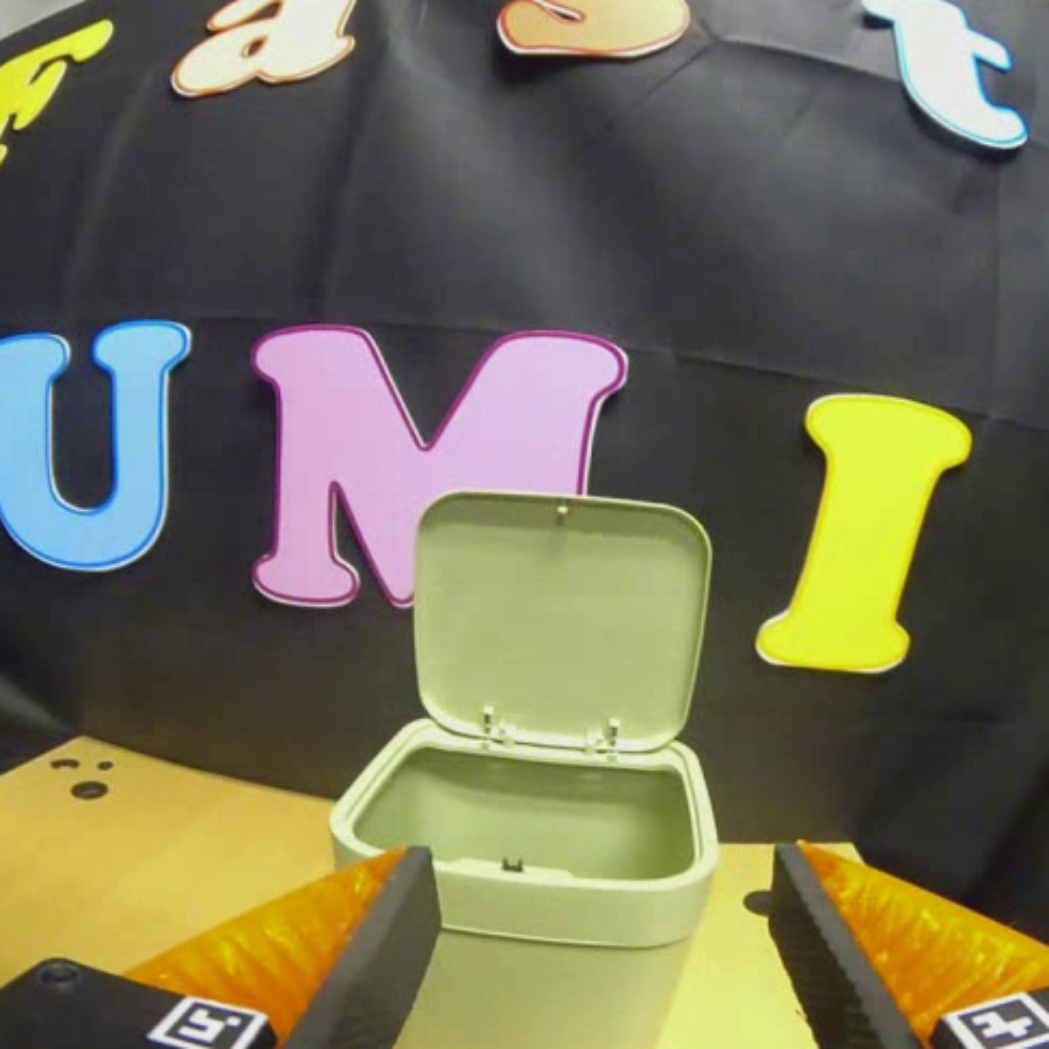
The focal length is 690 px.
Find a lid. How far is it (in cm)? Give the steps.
Pixel: (560, 611)
Opposite edges: (412, 612), (703, 630)
Apparent span = √((703 − 412)² + (630 − 612)²) = 292 px
True span ≈ 19.4 cm
Distance from the camera = focal length × true span ÷ apparent span = 690 × 19.4 ÷ 292 = 45.8 cm
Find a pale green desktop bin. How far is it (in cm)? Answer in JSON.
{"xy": [540, 778], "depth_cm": 50.3}
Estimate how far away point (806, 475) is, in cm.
58.6
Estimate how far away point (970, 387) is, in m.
0.556
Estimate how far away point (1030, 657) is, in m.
0.641
